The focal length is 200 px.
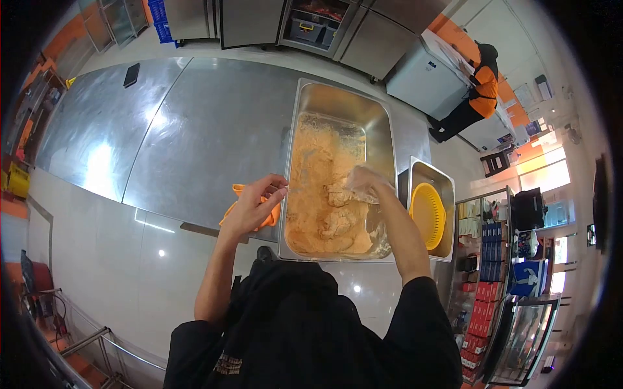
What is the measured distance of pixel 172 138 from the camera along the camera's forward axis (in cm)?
54.7

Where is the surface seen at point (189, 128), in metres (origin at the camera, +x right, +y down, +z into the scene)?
(-0.395, -0.259, 0.568)

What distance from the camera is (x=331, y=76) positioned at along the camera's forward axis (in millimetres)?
1871

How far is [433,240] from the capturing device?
60.0 cm

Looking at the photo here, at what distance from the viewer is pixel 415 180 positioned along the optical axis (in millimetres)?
632

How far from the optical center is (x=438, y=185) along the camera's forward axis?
66.4 cm

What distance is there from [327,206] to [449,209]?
0.479m

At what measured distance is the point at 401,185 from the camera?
2.004 ft

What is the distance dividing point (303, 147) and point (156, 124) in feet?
1.839

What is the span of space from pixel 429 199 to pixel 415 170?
119mm

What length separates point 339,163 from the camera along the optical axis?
653 millimetres

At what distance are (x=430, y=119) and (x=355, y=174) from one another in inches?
84.07

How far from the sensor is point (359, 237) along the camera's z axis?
62.5 cm

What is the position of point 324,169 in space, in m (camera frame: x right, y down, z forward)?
(0.064, -0.109, 0.638)

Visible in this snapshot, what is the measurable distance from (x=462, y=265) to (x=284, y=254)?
2.159 metres

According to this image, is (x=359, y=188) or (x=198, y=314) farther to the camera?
(x=359, y=188)

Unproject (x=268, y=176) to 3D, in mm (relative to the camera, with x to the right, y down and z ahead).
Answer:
(-62, -46, 338)

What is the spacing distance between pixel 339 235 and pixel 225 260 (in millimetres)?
368

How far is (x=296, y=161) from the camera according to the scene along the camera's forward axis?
24.65 inches
